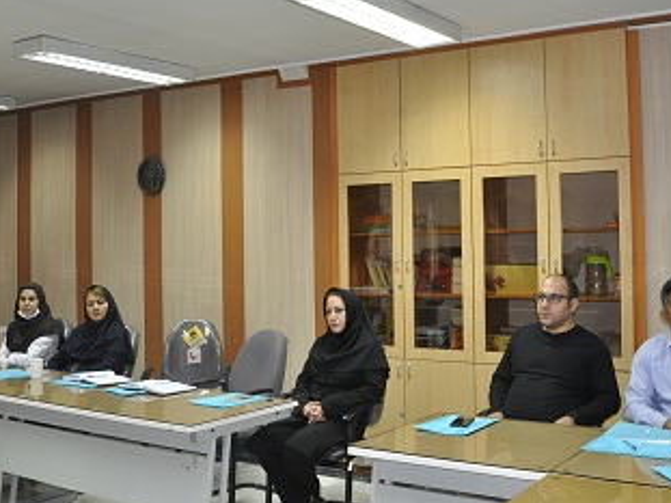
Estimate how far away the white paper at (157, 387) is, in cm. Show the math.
Edge pixels: (119, 386), (196, 388)
Real size ~ 42.1 cm
Apparent size = sqrt((196 - 119)**2 + (388 - 386)**2) = 77 px
Focal length ~ 820 px
Distance = focal length * real size / apparent size = 820 * 42.1 / 77 = 448.3 cm
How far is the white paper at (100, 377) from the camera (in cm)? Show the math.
Edge pixels: (62, 380), (127, 377)
Real size ~ 38.3 cm
Apparent size = sqrt((127 - 62)**2 + (380 - 377)**2) = 65 px
Distance = focal length * real size / apparent size = 820 * 38.3 / 65 = 483.2 cm
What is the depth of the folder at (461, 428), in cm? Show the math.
Edge pixels: (414, 428), (498, 419)
Real size ~ 36.2 cm
Apparent size = sqrt((498 - 414)**2 + (428 - 419)**2) = 84 px
Distance = focal length * real size / apparent size = 820 * 36.2 / 84 = 353.4 cm
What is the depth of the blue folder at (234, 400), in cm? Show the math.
Edge pixels: (190, 400), (266, 400)
Real size ~ 38.1 cm
Apparent size = 266 - 190 = 76 px
Distance = focal length * real size / apparent size = 820 * 38.1 / 76 = 411.1 cm
